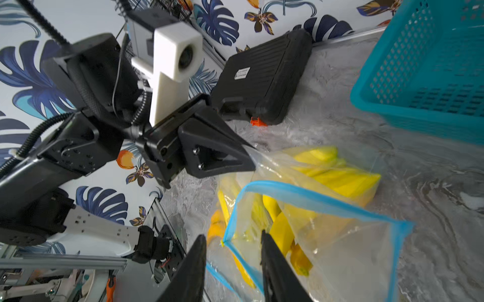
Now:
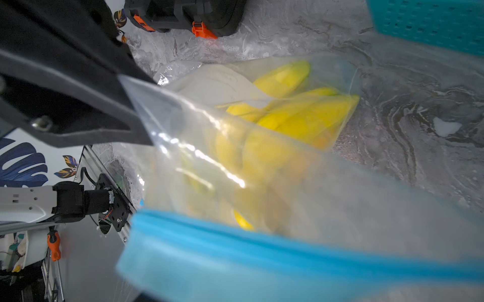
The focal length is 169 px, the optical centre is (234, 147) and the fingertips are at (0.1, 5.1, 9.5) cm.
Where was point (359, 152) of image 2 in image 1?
[397, 219]
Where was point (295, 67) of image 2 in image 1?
[325, 149]
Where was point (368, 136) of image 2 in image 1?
[402, 205]
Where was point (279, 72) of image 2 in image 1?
[312, 151]
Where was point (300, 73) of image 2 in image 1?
[329, 153]
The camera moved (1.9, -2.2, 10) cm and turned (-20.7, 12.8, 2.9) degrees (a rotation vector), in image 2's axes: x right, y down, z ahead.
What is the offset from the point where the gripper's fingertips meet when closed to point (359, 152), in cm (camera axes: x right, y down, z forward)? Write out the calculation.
Same point in image 1: (397, 219)
Lens distortion: small
With the camera's turn undone = (397, 219) rotated by (20.7, -12.8, -2.9) degrees = (330, 143)
Parallax in x = 330 - 359 = -29 px
Pixels from centre = 330 - 234 = 96 px
Depth = (focal length × move right - pixels from centre × move ahead) / parallax = (169 × 1.9 - 96 × 10) / (-29) = (321.1 - 960) / (-29) = -638.9 / (-29) = 22.0 cm
Right of the camera ≈ 16.3 cm
Down from the camera ≈ 0.5 cm
From the fingertips = (right, down, depth) - fingertips = (16.3, 0.5, 22.0) - (0.1, 5.1, 9.5) = (16.2, -4.6, 12.5) cm
Between the fingers? no
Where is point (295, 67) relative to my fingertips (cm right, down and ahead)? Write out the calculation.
Same point in image 1: (325, 149)
Lens distortion: small, but non-square pixels can throw off triangulation
Depth ≈ 27.4 cm
Right of the camera ≈ 9.9 cm
Down from the camera ≈ -12.2 cm
From the fingertips = (right, down, depth) - fingertips = (9.9, -12.2, 27.4) - (0.1, 5.1, 9.5) = (9.8, -17.3, 17.9) cm
Between the fingers? no
